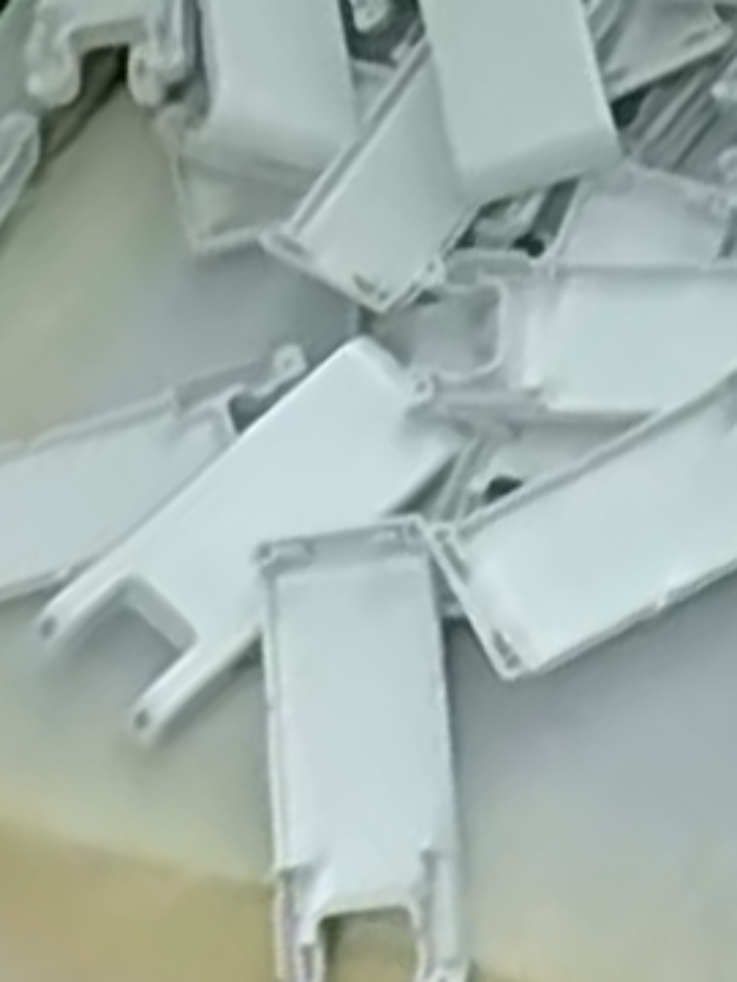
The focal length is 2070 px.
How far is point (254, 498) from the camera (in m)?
0.467
